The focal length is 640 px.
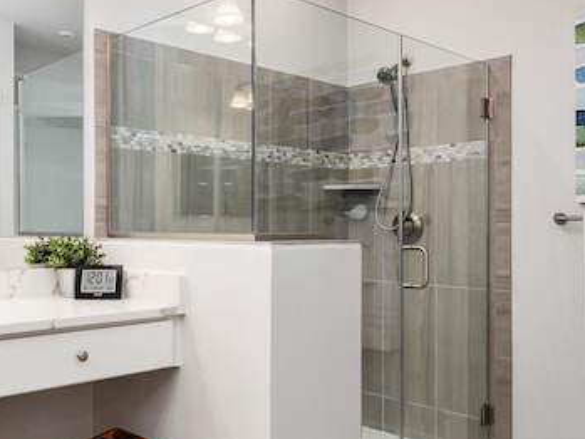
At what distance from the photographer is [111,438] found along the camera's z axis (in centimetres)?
194

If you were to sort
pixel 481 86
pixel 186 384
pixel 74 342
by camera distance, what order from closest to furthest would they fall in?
pixel 74 342 < pixel 186 384 < pixel 481 86

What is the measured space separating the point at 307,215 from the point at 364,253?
30 cm

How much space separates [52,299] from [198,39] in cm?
101

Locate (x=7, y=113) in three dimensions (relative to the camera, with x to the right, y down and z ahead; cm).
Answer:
(-97, -36, 209)

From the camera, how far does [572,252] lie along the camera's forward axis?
2729mm

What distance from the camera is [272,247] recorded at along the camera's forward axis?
1.73 m

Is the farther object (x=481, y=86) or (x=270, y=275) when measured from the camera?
(x=481, y=86)

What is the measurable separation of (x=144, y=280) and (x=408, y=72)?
1.30 meters

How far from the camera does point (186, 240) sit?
6.70 ft

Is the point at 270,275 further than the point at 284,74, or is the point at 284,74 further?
the point at 284,74

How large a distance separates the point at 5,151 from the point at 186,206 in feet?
2.13

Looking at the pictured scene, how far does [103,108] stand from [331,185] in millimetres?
886

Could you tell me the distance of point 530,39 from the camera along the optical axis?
284cm

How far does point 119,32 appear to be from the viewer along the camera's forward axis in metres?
2.38

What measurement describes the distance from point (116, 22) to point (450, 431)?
2.13 metres

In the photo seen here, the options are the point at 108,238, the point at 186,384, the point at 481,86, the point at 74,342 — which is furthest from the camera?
the point at 481,86

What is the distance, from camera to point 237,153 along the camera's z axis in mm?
1995

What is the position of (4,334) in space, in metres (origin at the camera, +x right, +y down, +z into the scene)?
(-0.70, 0.28, 1.49)

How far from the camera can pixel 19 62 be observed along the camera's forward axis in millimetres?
2124

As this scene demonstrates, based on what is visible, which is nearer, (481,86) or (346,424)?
(346,424)

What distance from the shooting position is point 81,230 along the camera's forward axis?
2269 millimetres

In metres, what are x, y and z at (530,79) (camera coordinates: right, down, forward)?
(0.98, -0.58, 2.84)
